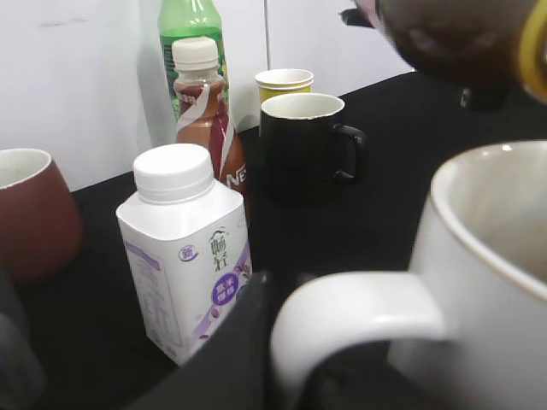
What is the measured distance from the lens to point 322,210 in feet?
1.25

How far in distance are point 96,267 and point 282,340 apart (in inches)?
11.06

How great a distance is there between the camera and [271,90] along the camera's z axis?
1.611ft

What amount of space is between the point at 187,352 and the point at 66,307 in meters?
0.11

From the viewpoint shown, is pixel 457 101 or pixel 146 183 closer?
pixel 146 183

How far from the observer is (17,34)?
0.36 metres

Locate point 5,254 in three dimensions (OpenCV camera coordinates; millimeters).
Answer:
(-177, 42, 280)

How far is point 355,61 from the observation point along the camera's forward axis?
2.278ft

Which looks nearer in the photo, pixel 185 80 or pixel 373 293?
pixel 373 293

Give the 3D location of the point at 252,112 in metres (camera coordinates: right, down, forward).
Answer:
(-0.029, -0.108, 0.577)

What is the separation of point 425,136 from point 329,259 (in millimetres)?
278

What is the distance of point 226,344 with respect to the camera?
7.2 cm

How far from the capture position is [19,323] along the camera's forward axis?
0.23 meters

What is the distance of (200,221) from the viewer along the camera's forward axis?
0.21 meters

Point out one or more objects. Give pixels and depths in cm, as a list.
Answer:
- yellow paper cup [284, 83]: 48.8 cm

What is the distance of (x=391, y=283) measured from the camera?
7.8 cm

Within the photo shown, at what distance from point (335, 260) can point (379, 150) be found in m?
0.21

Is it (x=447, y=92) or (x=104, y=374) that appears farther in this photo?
(x=447, y=92)
